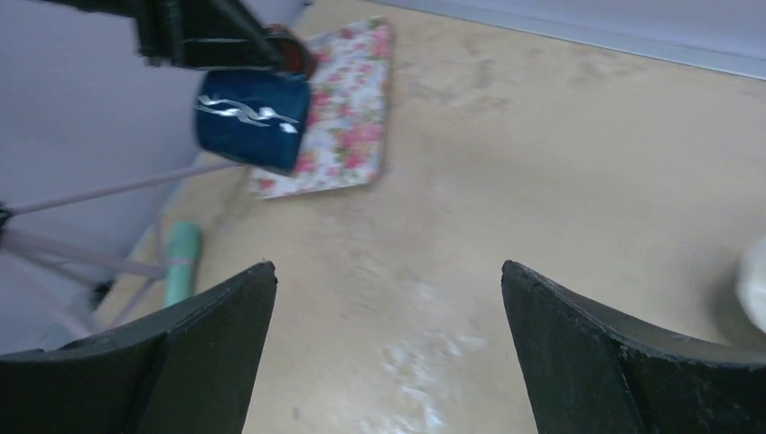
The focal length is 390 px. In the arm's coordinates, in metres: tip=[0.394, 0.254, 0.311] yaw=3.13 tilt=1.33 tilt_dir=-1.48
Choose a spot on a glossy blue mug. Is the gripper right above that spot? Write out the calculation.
Glossy blue mug: at (251, 104)
Where the gripper would land: (507, 379)
Error right in the image ≈ -0.135 m
Error up in the image ≈ 0.187 m
Image right, in the arm's axes = (cos(yaw), sin(yaw)) = (cos(3.13), sin(3.13)) = (-1.000, 0.012)
Image up, in the arm's axes = (-sin(yaw), cos(yaw)) = (-0.012, -1.000)
Move = error right * image right + error up * image up = -0.135 * (-1.000, 0.012) + 0.187 * (-0.012, -1.000) = (0.133, -0.189) m
New position = tip + move = (0.394, 0.254) + (0.133, -0.189) = (0.527, 0.065) m
Distance to move = sqrt(0.133^2 + (-0.189)^2) = 0.231 m
Lined up (within 0.02 m)? 0.231 >= 0.02, so no
